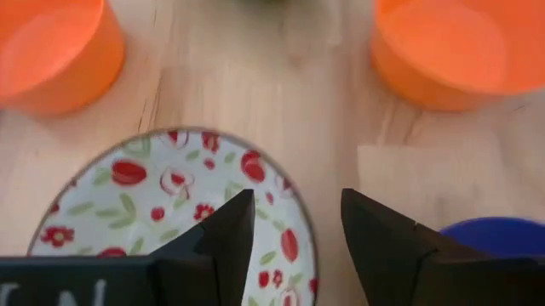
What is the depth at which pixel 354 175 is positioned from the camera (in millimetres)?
178

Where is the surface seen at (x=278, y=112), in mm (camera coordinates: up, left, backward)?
(30, -2, -193)

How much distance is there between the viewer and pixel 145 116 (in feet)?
0.64

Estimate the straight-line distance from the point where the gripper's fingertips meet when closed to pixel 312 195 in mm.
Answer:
68

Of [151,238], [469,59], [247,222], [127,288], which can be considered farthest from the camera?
[469,59]

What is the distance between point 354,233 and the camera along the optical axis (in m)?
0.09

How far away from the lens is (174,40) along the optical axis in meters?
0.21

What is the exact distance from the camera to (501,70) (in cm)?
18.8

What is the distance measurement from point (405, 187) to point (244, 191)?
119 millimetres

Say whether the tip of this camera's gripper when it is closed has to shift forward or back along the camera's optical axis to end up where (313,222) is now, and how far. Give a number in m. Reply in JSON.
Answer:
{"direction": "forward", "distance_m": 0.061}

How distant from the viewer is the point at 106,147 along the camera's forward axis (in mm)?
190

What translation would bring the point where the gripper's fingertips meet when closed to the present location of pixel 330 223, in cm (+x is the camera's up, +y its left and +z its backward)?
(-2.3, -2.5, -6.0)

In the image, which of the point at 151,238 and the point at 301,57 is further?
the point at 301,57

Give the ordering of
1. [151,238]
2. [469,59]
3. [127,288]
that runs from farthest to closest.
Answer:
[469,59] > [151,238] > [127,288]

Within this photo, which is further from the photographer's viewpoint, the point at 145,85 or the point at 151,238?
the point at 145,85

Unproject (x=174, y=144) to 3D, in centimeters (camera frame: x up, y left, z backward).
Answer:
(0.5, 4.7, -12.9)

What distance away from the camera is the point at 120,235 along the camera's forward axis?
0.14 meters

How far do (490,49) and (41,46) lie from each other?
33.5 cm

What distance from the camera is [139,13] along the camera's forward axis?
223 millimetres

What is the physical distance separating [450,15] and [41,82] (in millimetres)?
283

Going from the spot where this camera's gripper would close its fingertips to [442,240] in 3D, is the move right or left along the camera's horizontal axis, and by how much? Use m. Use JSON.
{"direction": "right", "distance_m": 0.029}

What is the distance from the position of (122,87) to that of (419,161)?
216 millimetres

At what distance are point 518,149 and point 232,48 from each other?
0.21 m

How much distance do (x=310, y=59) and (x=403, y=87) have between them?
6.9 cm

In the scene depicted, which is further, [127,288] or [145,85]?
[145,85]

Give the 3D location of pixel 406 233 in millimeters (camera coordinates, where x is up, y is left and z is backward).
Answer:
(-19, -32, -67)

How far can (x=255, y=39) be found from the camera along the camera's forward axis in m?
0.21
